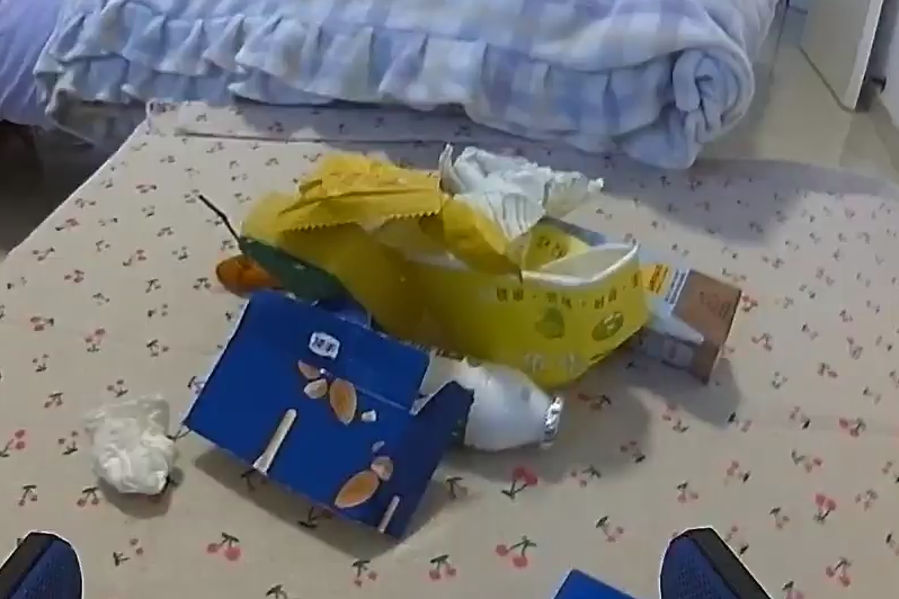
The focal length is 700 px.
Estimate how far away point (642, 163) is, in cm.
52.2
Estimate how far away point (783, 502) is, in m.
0.27
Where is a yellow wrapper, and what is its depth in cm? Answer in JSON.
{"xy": [367, 197], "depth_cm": 26.7}
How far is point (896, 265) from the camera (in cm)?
43.0
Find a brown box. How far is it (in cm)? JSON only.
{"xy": [703, 320], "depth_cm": 30.3}
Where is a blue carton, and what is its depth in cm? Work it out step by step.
Position in the image: (330, 420)
Edges: (224, 348), (437, 466)
Apparent size = sqrt((437 - 224)^2 + (466 - 348)^2) = 244 px
Physical size ≈ 10.3 cm
Depth = focal length * physical size / apparent size = 700 * 10.3 / 244 = 29.5 cm
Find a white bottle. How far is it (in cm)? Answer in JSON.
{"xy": [507, 409], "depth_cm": 28.3}
